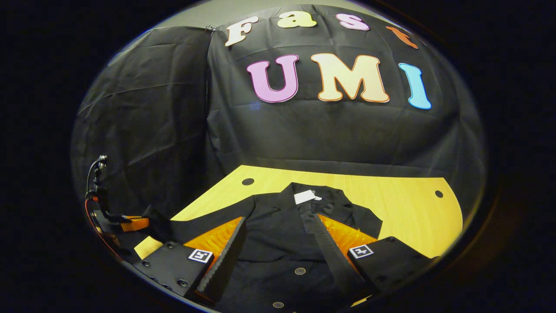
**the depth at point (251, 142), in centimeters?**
89.3 centimeters.

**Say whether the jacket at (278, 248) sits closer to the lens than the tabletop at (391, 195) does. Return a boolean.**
True

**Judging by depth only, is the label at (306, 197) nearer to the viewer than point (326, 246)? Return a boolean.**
False

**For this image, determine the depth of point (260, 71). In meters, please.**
0.628 meters.

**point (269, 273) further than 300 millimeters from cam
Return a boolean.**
False

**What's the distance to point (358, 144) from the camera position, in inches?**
25.1 inches.

